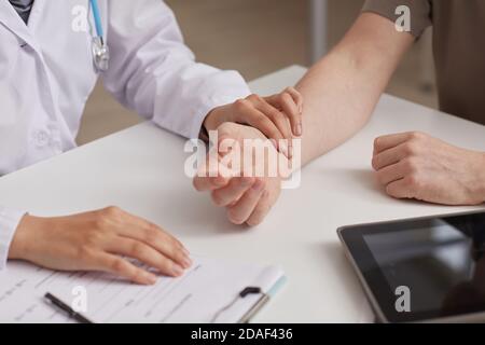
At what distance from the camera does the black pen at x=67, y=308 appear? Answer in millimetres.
about 939 mm

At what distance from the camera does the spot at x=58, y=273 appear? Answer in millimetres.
about 1003 mm

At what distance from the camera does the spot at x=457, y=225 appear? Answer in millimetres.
about 1018 mm

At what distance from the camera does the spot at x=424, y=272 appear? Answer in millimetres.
about 950 mm

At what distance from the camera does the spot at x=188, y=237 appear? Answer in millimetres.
about 1052 mm

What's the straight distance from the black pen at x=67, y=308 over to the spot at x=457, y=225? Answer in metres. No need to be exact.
about 0.42 m

